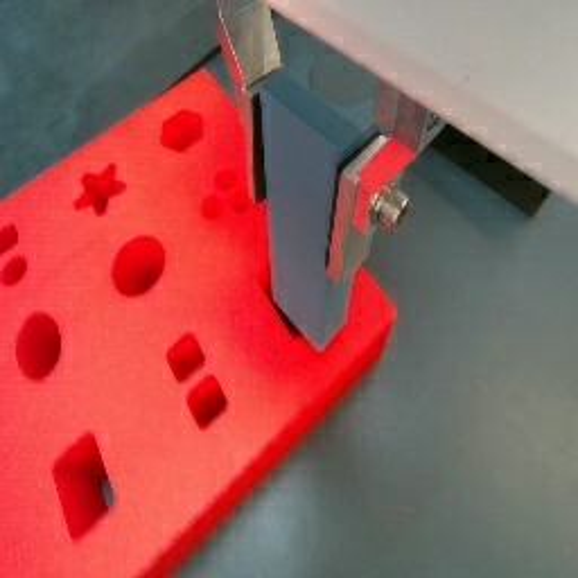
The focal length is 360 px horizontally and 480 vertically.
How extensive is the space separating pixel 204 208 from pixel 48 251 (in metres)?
0.109

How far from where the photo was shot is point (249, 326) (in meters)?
0.210

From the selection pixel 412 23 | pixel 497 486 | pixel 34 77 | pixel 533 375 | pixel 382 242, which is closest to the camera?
pixel 412 23

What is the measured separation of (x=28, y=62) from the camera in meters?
0.308

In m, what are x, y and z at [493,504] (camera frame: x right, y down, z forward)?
(0.127, 0.096, 0.210)

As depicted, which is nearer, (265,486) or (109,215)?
(265,486)

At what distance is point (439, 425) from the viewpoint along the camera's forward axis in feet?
0.753

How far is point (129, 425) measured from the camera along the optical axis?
19.2 centimetres

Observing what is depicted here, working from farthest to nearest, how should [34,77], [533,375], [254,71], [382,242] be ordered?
1. [34,77]
2. [382,242]
3. [533,375]
4. [254,71]

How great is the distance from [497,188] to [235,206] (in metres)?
0.219

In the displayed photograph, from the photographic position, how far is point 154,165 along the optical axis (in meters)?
0.264

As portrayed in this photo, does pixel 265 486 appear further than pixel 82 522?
Yes

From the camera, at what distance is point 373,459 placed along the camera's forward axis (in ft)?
0.737

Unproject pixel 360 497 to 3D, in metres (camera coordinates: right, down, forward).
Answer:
(0.048, 0.096, 0.217)

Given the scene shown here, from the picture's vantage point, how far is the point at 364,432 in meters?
0.231

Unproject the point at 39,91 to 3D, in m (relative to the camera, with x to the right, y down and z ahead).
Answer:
(-0.218, -0.135, 0.314)

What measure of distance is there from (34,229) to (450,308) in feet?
0.996

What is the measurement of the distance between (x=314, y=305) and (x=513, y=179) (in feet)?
0.724

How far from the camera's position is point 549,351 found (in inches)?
9.57

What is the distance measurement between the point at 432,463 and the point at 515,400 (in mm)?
67

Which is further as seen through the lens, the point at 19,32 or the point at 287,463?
the point at 19,32

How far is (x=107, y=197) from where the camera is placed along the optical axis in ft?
0.895
